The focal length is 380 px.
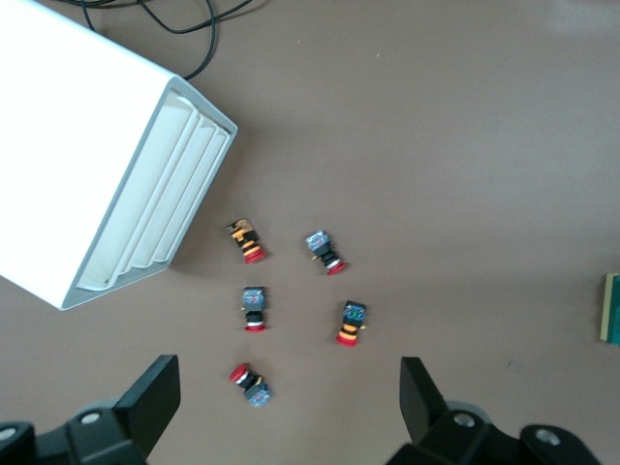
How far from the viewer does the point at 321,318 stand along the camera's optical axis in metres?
0.69

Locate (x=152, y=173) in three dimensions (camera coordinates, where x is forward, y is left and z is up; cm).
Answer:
(44.1, 18.9, 7.4)

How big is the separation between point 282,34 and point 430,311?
0.56m

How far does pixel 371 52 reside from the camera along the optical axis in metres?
0.65

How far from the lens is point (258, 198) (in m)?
0.67

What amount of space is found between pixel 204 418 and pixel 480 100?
769mm

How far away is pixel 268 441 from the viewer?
2.337 ft

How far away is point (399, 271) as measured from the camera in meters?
0.68

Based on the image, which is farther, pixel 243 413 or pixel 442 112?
pixel 243 413

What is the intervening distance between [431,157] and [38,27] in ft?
1.85

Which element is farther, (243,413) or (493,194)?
(243,413)

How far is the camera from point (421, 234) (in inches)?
26.37

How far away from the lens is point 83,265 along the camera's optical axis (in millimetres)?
401

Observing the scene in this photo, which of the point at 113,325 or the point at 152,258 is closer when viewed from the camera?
the point at 152,258

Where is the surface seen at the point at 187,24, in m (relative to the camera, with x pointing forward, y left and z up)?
(0.649, 0.219, 0.370)

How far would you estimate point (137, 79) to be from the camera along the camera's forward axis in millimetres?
375

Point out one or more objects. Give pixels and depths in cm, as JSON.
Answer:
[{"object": "red-capped buttons", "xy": [254, 388], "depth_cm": 68.0}]

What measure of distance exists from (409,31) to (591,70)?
0.32 m
